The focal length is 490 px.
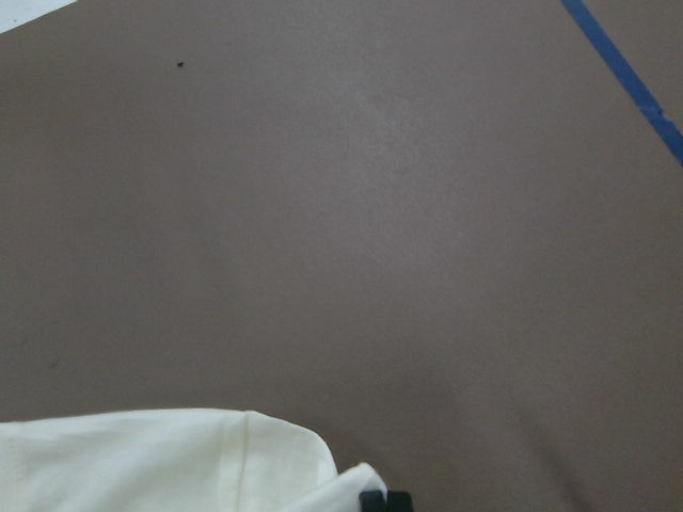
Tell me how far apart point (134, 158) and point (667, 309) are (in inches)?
10.94

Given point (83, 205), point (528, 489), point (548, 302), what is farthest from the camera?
point (83, 205)

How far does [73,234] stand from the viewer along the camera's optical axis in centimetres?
26.2

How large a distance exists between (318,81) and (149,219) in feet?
0.391

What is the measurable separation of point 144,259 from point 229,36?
0.141 meters

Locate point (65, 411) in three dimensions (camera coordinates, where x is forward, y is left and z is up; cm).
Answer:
(23.3, 13.1, -7.4)

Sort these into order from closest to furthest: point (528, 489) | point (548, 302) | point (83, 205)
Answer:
point (528, 489)
point (548, 302)
point (83, 205)

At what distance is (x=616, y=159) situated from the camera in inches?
9.71

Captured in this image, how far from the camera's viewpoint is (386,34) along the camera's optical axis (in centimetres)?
28.2

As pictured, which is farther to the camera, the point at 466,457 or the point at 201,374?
the point at 201,374

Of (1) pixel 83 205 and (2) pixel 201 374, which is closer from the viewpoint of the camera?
(2) pixel 201 374

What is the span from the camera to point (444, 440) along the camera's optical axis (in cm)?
21.5

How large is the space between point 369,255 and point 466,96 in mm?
103

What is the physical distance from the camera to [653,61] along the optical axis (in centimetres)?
26.1

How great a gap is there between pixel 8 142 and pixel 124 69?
7.8 centimetres

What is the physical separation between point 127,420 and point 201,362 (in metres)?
0.040

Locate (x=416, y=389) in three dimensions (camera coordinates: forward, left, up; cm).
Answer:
(22.3, -3.3, -6.1)

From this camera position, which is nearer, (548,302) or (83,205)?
(548,302)

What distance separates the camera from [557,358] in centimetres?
22.1

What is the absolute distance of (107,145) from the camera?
0.908ft

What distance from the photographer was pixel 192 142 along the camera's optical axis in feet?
0.895

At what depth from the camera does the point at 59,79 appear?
294 mm

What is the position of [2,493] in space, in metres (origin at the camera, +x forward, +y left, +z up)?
(0.215, 0.149, -0.105)
